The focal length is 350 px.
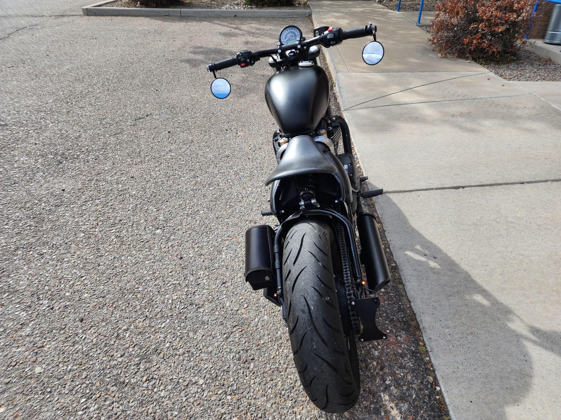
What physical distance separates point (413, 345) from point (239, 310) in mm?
1124

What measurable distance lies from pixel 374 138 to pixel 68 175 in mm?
3443

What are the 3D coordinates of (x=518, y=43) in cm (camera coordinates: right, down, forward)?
(434, -304, 635)

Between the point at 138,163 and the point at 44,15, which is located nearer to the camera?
the point at 138,163

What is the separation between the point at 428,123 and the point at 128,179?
3.53 m

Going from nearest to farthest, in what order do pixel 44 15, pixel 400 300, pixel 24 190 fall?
1. pixel 400 300
2. pixel 24 190
3. pixel 44 15

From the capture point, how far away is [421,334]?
6.97 ft

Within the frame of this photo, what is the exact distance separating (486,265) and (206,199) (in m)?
2.44

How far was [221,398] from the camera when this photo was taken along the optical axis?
6.24 feet

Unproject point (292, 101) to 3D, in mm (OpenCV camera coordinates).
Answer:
(67, -636, 2035)

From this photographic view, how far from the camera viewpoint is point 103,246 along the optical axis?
2.95 m

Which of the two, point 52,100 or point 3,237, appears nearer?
point 3,237

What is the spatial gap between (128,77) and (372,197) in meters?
5.18

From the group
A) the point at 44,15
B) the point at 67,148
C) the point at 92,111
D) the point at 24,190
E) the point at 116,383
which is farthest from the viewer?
the point at 44,15

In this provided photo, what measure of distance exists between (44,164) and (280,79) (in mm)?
3229

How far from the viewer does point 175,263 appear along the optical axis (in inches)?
108

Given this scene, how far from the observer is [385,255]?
2484mm

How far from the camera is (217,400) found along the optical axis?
6.22ft

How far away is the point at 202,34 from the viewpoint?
28.1 ft

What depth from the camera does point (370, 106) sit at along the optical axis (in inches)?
186

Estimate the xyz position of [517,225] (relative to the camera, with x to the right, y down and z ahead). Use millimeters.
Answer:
(1857, 118, 2723)

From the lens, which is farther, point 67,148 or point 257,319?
point 67,148

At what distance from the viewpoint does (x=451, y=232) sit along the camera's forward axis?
108 inches
